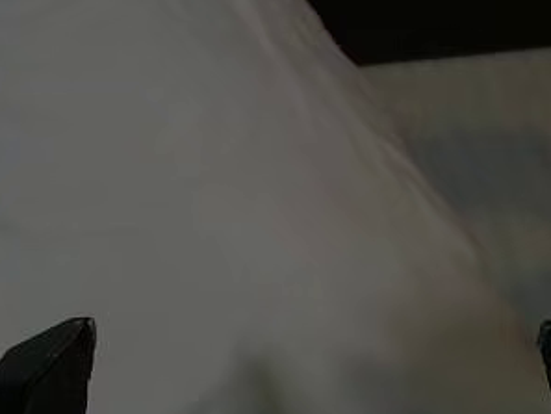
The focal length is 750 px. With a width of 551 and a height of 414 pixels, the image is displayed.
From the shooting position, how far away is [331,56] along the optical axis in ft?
0.93

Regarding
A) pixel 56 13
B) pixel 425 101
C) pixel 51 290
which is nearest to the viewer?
pixel 51 290

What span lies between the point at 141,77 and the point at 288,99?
0.164 ft

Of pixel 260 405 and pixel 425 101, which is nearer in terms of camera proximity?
pixel 260 405

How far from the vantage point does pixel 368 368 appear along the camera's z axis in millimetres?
236

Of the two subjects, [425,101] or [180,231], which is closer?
[180,231]

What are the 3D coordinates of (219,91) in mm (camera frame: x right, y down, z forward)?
(-19, -38, 255)

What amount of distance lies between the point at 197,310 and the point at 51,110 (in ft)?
0.27

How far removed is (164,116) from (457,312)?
0.12m

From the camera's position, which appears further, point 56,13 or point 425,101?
point 425,101

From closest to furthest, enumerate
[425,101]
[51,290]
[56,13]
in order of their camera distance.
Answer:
1. [51,290]
2. [56,13]
3. [425,101]

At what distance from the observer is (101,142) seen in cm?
24.4

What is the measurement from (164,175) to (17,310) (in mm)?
62

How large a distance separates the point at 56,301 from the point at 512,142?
30.26 inches

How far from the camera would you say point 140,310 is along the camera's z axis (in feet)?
0.76

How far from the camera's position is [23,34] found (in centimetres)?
25.8

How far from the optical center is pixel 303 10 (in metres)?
0.30

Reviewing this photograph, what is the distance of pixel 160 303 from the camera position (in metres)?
0.23

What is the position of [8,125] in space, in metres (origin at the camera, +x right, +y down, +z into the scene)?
(-0.087, -0.027, 0.245)

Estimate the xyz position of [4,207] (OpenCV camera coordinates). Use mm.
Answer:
(-86, 0, 236)

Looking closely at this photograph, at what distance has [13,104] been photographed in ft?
0.81

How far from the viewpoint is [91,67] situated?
0.832ft
